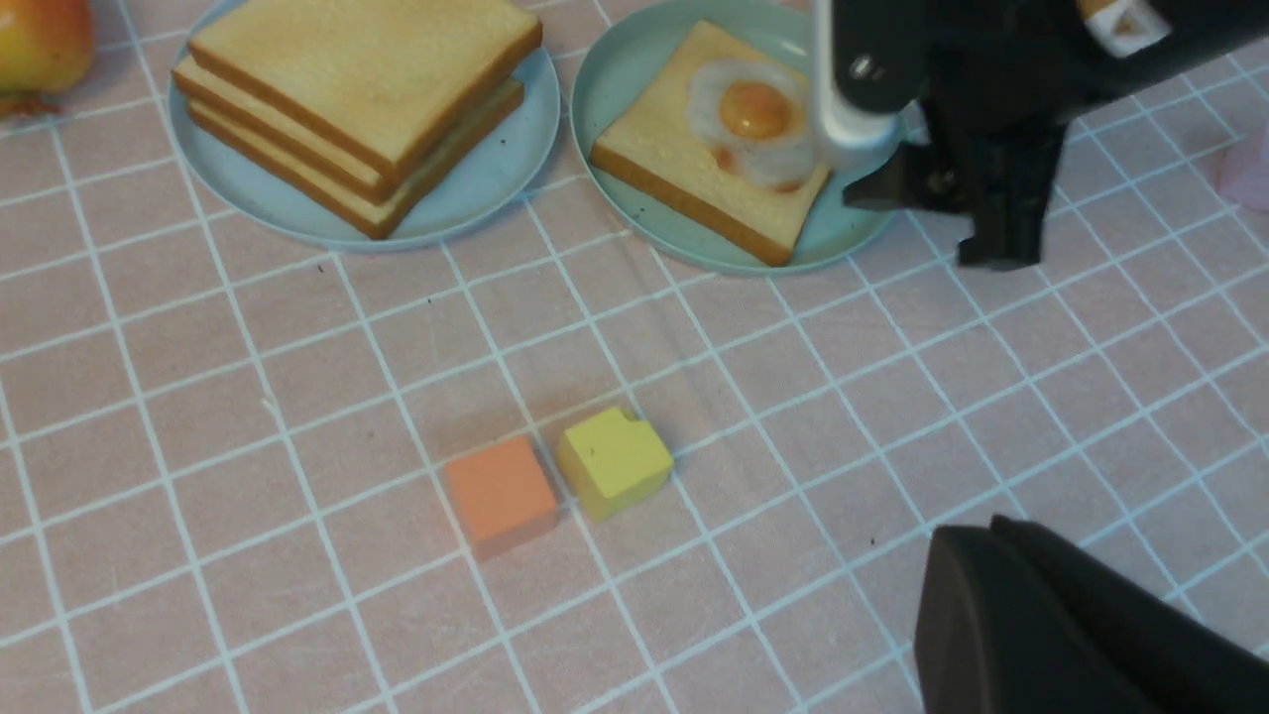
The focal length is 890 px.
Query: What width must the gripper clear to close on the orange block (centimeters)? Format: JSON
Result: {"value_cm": 3.9}
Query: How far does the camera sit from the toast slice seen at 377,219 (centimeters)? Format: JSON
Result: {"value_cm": 42.9}
